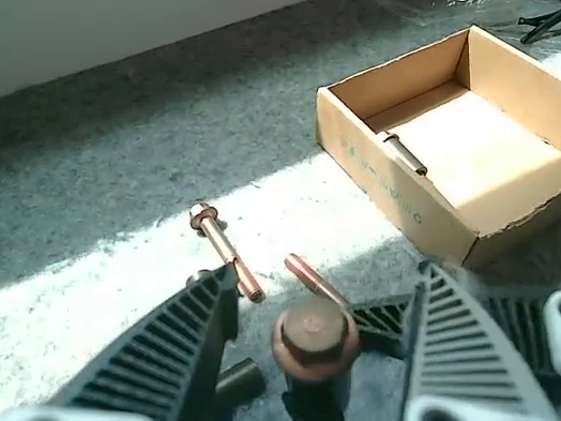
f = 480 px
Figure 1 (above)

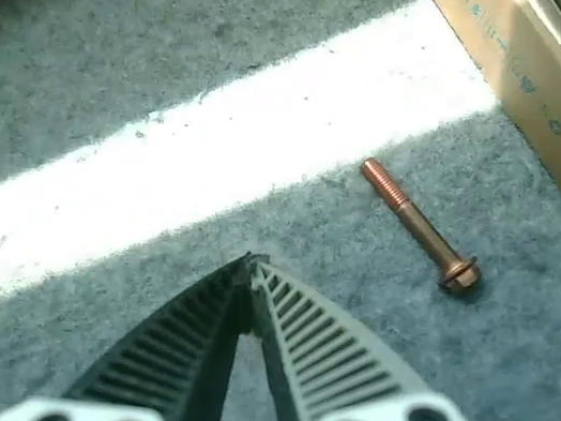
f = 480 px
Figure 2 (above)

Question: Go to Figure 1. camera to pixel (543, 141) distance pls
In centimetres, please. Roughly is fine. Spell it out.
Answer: thirty-seven centimetres

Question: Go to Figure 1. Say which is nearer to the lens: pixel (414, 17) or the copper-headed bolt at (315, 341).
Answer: the copper-headed bolt at (315, 341)

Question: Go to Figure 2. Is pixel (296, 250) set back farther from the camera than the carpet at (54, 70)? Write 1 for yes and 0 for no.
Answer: 0

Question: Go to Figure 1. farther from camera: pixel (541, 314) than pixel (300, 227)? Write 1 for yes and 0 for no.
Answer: 0

